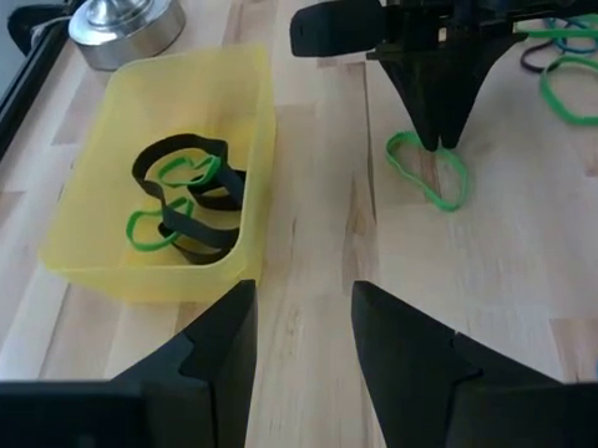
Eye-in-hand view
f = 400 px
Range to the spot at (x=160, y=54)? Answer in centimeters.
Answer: 43 centimeters
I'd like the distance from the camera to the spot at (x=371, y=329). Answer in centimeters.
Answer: 9 centimeters
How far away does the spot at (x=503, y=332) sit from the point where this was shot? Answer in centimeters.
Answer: 23 centimeters
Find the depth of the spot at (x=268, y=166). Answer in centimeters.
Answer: 30 centimeters
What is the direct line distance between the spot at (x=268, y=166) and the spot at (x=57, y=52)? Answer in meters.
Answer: 0.36 meters
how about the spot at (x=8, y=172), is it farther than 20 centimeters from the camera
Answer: yes
